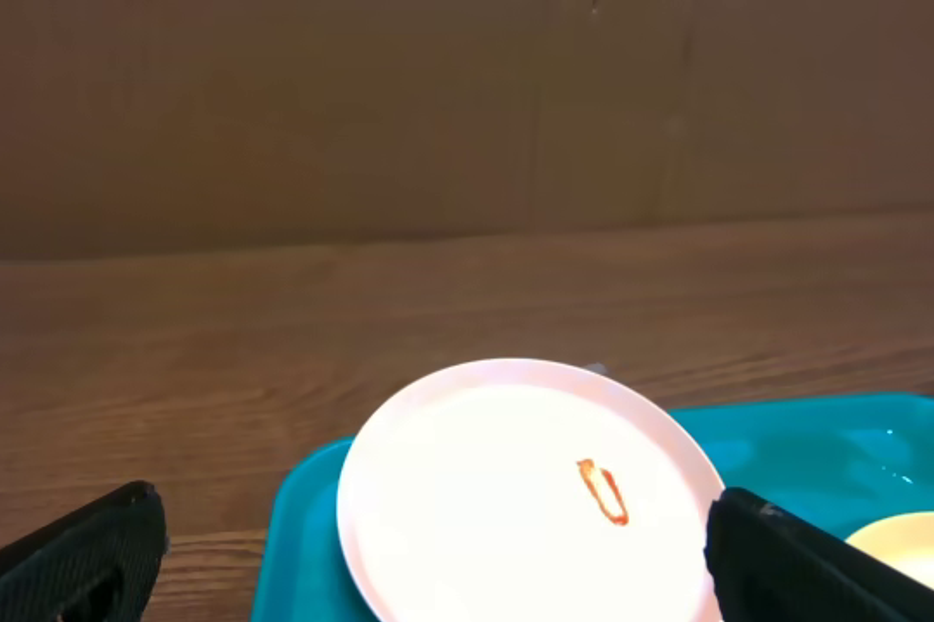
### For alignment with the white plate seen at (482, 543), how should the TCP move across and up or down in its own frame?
right 2.2 cm, down 14.9 cm

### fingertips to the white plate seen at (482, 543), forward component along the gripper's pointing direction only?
approximately 12.6 cm

